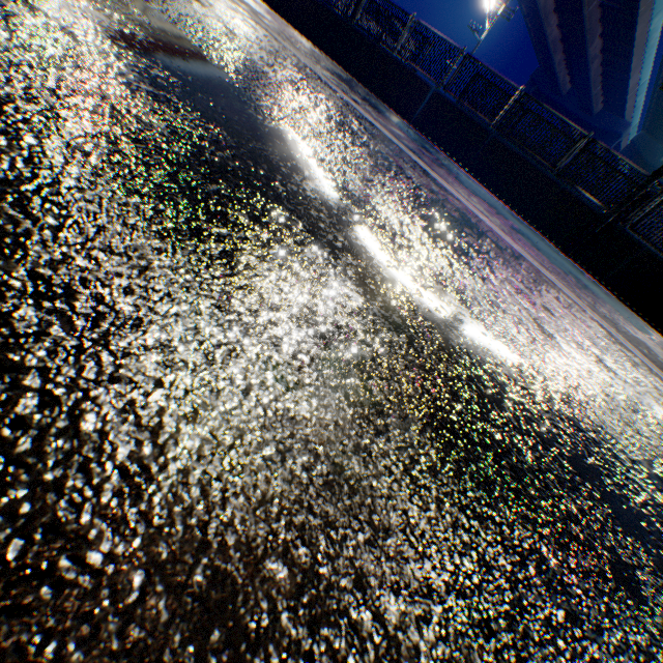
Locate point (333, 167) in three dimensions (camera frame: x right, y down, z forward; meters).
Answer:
(0.01, -1.12, 2.27)

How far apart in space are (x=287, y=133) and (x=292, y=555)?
2.41 meters

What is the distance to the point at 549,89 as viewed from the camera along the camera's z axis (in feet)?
162

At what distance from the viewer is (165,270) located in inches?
31.0

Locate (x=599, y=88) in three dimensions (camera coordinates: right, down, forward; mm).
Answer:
(33095, -30022, 40969)

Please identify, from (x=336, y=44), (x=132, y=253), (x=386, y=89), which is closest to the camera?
(x=132, y=253)

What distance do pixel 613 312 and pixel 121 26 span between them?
795 cm

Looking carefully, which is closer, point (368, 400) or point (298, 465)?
point (298, 465)

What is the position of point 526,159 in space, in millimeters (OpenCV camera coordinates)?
(6075, -5366, 10312)

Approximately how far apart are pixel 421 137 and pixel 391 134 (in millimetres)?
6139

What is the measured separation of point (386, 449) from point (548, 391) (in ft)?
4.09

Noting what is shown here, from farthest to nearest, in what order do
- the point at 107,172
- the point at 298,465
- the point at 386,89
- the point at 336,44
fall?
1. the point at 336,44
2. the point at 386,89
3. the point at 107,172
4. the point at 298,465

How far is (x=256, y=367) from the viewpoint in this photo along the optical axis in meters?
0.74

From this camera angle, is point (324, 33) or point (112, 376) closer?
point (112, 376)

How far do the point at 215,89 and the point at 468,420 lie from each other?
2294mm

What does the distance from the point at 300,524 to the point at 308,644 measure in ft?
0.49

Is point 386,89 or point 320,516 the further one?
point 386,89

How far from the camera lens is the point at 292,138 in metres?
2.21

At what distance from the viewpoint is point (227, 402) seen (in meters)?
0.64

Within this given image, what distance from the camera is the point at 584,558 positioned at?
91cm

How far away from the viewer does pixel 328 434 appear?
28.5 inches

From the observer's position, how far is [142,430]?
53 cm

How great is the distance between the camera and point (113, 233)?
0.78 m
